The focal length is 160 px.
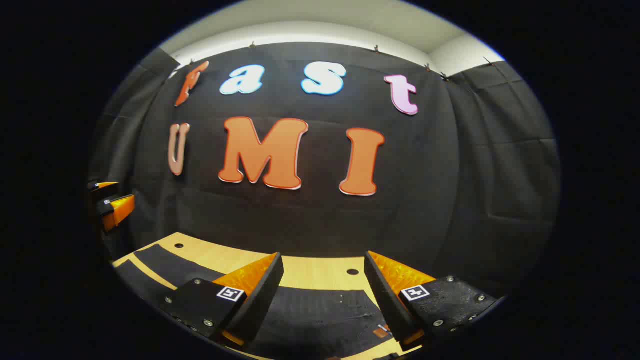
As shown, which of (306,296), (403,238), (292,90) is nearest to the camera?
(306,296)

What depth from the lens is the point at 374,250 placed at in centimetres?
68.6

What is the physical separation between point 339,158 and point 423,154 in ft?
1.397

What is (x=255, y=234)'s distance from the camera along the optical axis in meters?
0.615

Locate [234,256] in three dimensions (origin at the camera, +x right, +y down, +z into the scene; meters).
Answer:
(-0.392, 0.375, 0.581)

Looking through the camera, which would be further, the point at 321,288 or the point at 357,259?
the point at 357,259

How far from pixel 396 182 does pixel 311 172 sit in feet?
1.224

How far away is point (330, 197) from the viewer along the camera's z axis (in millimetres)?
622

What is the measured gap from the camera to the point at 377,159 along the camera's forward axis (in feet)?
2.058

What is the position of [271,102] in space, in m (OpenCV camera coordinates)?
(-0.204, -0.383, 0.561)

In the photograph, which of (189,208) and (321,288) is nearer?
(321,288)

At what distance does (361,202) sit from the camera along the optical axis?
63.9cm

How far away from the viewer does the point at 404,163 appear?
25.46 inches

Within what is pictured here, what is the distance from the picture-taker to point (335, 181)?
619 mm

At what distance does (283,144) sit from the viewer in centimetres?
57.0

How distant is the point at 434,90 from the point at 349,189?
82.1 centimetres

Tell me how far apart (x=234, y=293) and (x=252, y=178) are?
0.567 meters
